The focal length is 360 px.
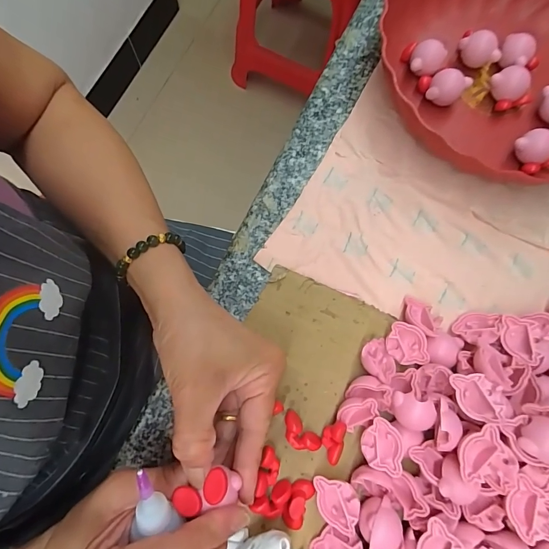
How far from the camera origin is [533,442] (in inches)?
8.74

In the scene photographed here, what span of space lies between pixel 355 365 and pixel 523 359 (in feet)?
0.383

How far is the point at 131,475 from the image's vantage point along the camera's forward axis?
20.7cm

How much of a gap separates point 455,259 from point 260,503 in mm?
241

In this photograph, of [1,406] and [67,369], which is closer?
[1,406]

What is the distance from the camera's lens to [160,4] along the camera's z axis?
1.224 metres

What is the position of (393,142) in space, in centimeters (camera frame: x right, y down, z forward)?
(10.8, -12.0, 32.5)

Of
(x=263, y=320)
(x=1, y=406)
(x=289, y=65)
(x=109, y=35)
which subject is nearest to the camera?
(x=1, y=406)

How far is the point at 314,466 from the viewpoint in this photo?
10.15 inches

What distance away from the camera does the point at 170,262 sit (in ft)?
0.797

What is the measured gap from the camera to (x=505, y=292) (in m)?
0.297

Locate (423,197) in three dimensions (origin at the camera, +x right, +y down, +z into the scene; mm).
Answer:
(132, -68, 315)

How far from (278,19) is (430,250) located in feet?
4.814

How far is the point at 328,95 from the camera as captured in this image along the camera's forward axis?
337mm

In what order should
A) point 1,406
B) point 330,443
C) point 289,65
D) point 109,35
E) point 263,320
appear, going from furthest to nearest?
point 109,35 → point 289,65 → point 263,320 → point 330,443 → point 1,406

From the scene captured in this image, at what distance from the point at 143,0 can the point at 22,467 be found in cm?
144.3

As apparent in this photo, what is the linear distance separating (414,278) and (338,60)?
8.83 inches

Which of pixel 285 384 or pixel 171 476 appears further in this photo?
pixel 285 384

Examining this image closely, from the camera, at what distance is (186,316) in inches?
8.59

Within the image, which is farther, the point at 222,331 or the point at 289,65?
the point at 289,65

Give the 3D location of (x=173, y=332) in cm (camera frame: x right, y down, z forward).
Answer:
(-6.1, 3.5, 21.5)

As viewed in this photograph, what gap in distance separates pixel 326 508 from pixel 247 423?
90mm

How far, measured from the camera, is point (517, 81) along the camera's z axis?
1.052 ft
